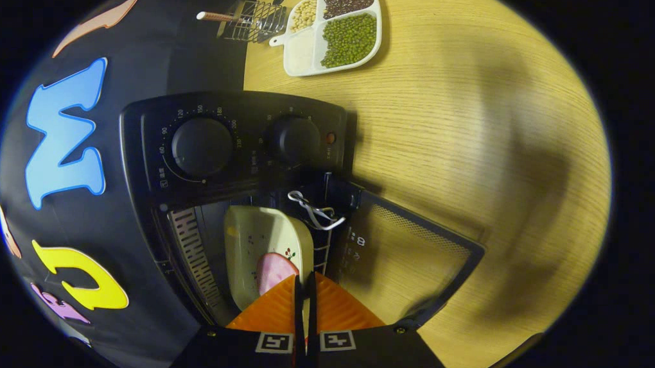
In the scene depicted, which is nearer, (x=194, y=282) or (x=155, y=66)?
(x=194, y=282)

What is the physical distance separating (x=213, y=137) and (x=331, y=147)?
0.342ft

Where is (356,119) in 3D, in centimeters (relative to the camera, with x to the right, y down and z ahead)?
(3.0, -7.2, 19.4)

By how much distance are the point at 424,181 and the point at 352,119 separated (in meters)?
0.098

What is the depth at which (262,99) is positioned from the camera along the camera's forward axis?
0.397 ft

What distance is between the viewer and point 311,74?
197 millimetres

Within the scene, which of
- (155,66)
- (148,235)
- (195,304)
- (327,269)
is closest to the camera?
(148,235)

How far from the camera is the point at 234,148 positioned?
117 mm

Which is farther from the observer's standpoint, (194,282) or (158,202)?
(194,282)

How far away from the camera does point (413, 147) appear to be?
0.158m

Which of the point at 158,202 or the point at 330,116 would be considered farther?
the point at 330,116

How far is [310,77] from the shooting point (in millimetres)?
226

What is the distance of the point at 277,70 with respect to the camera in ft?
0.893

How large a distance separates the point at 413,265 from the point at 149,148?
188 mm

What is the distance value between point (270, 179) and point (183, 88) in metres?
0.361

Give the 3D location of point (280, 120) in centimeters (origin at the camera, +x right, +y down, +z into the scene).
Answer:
(-3.1, -4.9, 13.1)

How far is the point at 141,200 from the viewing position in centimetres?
8.2

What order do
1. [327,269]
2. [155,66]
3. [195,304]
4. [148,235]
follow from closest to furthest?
[148,235] < [195,304] < [327,269] < [155,66]

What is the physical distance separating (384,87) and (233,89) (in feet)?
1.152

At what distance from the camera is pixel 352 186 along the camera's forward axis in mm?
162

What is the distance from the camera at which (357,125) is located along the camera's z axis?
0.195 m

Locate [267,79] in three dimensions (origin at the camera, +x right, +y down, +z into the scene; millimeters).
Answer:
(-96, -206, 299)
